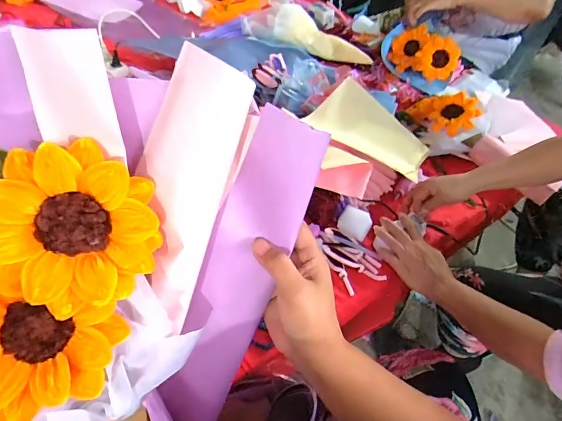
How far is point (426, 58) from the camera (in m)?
1.038
